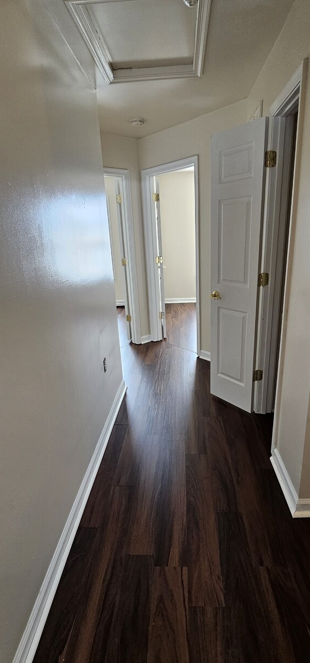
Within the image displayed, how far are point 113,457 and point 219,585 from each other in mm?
1012

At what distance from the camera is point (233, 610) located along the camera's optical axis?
1.19m

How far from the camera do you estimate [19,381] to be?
1.09 m

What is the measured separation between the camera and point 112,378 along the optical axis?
2.58 meters

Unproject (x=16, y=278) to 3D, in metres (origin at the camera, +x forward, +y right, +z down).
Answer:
(1.09, -0.46, -0.17)

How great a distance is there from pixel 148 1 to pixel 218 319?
1876mm

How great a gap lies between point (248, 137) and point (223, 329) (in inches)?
52.2

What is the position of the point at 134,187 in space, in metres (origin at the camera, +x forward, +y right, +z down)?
(3.77, -0.23, -1.65)

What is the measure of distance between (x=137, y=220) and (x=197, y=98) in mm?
1447

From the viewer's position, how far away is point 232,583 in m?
1.29

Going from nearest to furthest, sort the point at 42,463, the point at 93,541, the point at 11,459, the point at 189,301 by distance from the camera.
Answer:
the point at 11,459 → the point at 42,463 → the point at 93,541 → the point at 189,301

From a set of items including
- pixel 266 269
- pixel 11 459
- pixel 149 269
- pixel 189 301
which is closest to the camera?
pixel 11 459

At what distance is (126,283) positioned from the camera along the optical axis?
159 inches

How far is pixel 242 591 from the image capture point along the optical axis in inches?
49.3

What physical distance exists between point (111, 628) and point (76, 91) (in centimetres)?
255

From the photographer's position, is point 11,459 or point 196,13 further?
point 196,13

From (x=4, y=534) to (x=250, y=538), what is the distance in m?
1.10

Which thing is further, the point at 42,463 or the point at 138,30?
the point at 138,30

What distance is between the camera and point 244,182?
7.12ft

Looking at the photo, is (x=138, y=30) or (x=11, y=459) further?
(x=138, y=30)

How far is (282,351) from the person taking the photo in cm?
179

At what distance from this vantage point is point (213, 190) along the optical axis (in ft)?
7.93

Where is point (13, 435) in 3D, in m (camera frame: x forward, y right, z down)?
(1.03, -0.45, 0.34)
